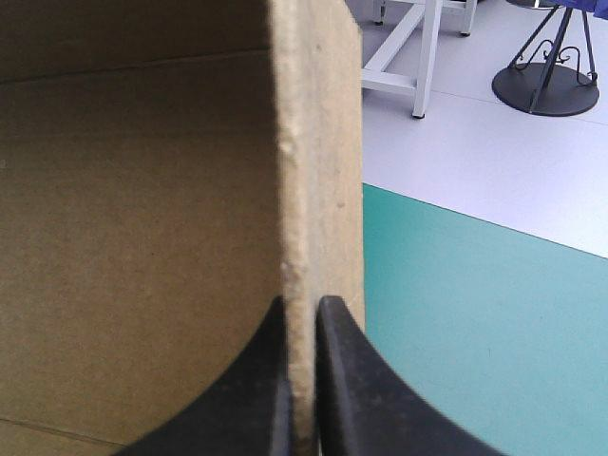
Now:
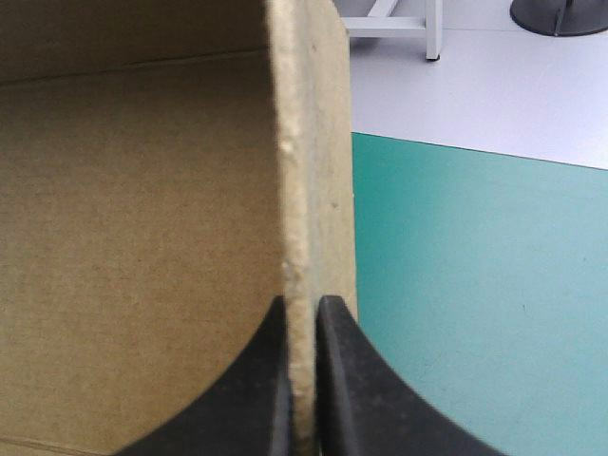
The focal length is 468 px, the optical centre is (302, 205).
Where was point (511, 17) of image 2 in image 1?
[492, 90]
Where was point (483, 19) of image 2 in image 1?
[467, 88]
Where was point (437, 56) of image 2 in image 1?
[422, 115]
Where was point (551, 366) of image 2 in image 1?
[507, 403]
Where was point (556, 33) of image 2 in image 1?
[530, 111]
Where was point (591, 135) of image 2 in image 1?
[552, 207]
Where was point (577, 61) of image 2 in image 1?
[546, 138]
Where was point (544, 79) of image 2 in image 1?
[516, 151]
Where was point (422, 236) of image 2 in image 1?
[408, 281]
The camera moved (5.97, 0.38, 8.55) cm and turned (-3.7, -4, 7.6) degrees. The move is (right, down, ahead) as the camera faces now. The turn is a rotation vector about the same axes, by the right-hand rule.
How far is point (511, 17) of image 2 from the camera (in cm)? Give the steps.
In image 1: (492, 90)
Lens distortion: small
Without the rotation = (492, 90) rotated by (3.7, 4, -7.6) degrees = (515, 26)
Parallax in y = 26 - 17 = 9 px, too small to triangulate
Depth ≈ 219.8 cm
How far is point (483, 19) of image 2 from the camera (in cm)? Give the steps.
In image 1: (467, 88)
Lens distortion: small
Without the rotation = (467, 88) rotated by (3.7, 4, -7.6) degrees = (488, 28)
Parallax in y = 28 - 19 = 9 px, too small to triangulate
Depth ≈ 224.1 cm
